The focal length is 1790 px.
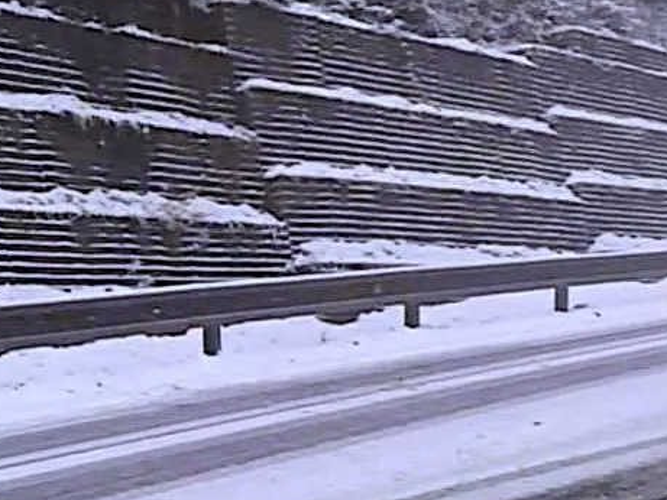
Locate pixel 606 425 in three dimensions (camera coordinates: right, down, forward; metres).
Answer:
(1.68, 1.09, 10.94)

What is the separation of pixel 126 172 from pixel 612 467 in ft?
44.2

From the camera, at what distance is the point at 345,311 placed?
61.1 ft

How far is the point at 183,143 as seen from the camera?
2299cm

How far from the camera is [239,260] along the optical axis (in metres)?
23.1

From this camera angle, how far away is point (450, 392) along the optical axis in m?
13.1

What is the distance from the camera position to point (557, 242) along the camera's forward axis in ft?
101

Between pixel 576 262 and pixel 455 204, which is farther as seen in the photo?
pixel 455 204

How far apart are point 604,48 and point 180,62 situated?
14.5 meters

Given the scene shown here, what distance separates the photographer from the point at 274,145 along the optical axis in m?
25.1

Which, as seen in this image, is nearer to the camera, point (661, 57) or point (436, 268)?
point (436, 268)

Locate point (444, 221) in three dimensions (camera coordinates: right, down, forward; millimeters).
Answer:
(1727, -438, 27704)

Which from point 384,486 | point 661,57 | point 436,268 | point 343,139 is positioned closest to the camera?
point 384,486

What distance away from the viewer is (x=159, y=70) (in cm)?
2352

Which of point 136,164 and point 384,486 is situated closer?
point 384,486

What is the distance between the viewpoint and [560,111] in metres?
32.7

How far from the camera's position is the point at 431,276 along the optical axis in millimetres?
19574

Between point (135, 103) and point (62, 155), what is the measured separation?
6.69 feet

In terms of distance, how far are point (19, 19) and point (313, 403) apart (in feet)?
33.4

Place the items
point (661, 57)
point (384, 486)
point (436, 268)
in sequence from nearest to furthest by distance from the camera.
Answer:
point (384, 486)
point (436, 268)
point (661, 57)

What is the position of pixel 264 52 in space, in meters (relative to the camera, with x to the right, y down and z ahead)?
(-0.91, -2.75, 25.62)

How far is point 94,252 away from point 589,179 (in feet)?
44.9

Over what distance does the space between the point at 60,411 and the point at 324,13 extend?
15163 mm
